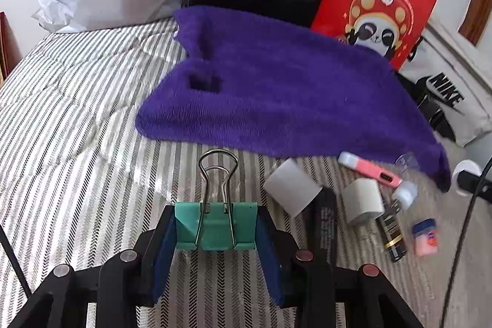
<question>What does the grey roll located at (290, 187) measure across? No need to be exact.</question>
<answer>32 mm</answer>
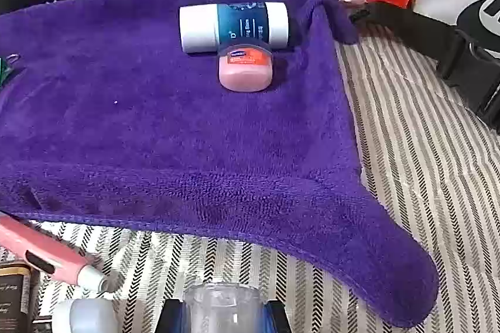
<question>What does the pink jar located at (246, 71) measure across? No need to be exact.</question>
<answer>34 mm</answer>
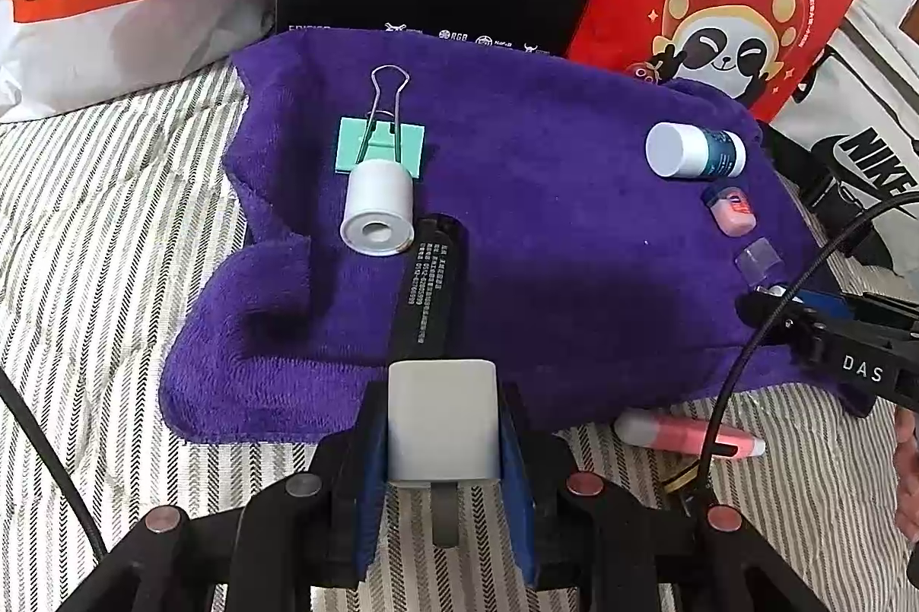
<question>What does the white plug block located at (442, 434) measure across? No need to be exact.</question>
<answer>25 mm</answer>
